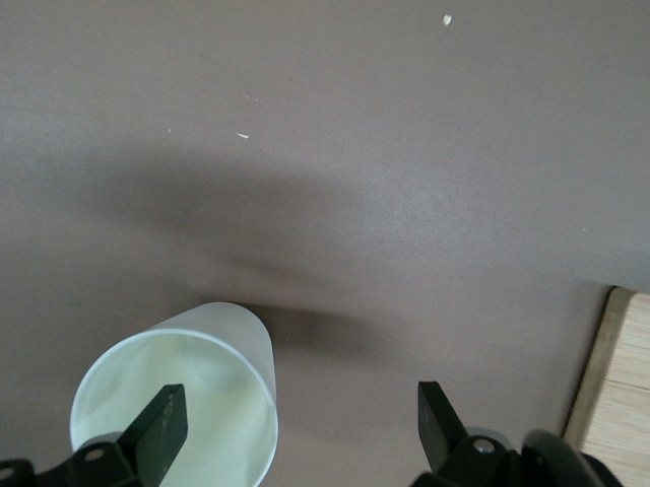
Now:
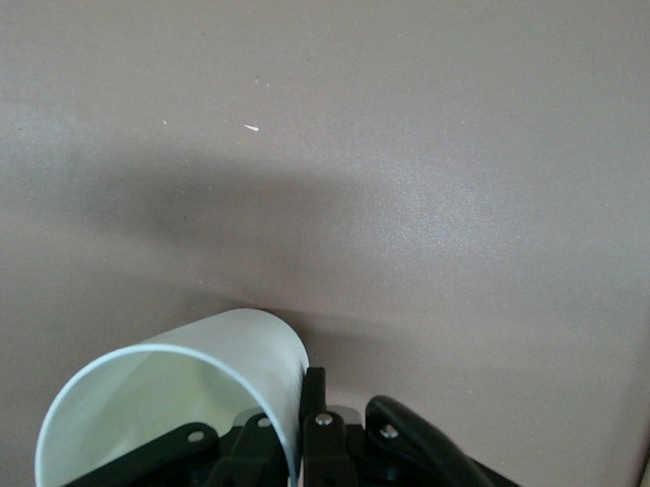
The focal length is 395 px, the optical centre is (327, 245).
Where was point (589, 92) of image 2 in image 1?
[525, 110]
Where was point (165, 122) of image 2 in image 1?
[169, 130]
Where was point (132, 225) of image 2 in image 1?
[141, 217]
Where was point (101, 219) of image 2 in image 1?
[114, 211]
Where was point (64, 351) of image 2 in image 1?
[82, 323]
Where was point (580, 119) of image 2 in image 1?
[518, 131]
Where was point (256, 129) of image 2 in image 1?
[246, 137]
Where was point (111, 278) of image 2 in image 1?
[122, 261]
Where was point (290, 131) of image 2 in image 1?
[276, 139]
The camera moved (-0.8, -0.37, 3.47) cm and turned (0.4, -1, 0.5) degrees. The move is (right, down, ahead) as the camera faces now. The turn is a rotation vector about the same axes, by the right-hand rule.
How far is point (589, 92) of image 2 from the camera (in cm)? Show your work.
In image 1: (525, 110)
Lens distortion: small
With the camera's turn undone = (525, 110) rotated by (-0.4, 1, -0.5) degrees = (532, 110)
Parallax in x = 532 - 589 = -57 px
Pixels from centre = 532 - 327 = 205 px
Depth = (focal length * move right - pixels from centre * move ahead) / parallax = (395 * (-0.8) - 205 * 3.47) / (-57) = (-316 - 711.35) / (-57) = -1027.35 / (-57) = 18.0 cm
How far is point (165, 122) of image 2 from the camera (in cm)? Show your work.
In image 1: (169, 130)
Lens distortion: small
With the camera's turn undone = (169, 130) rotated by (-0.4, 1, -0.5) degrees = (176, 135)
Parallax in y = 135 - 122 = 13 px
Pixels from centre = 135 - 245 = -110 px
Depth = (focal length * move down - pixels from centre * move ahead) / parallax = (395 * (-0.37) - (-110) * 3.47) / 13 = (-146.15 - (-381.7)) / 13 = 235.55 / 13 = 18.1 cm
